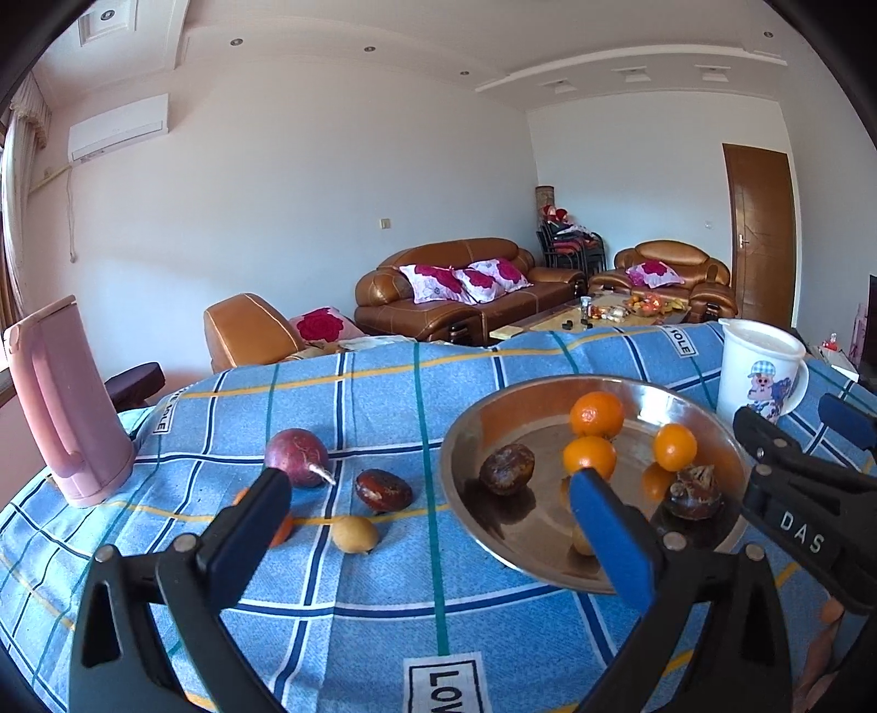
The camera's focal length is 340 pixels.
- How wide is the dark brown fruit @ x=383, y=490 from the gripper's point of view?
- 3.8 cm.
- Tell me how far into the scene the tan fruit @ x=355, y=535 sits, measured from the camera.
- 19.1 cm.
- How far does the camera sit from the purple passion fruit @ x=296, y=456?
- 23.8 cm.
